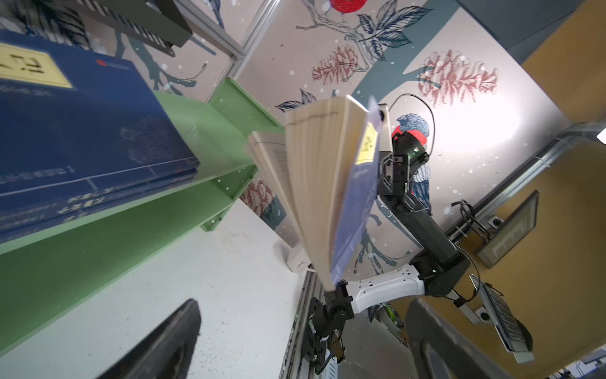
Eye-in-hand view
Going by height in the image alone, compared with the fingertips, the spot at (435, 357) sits lower.
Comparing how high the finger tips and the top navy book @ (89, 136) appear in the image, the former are lower.
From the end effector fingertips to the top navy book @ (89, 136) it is 20 cm.
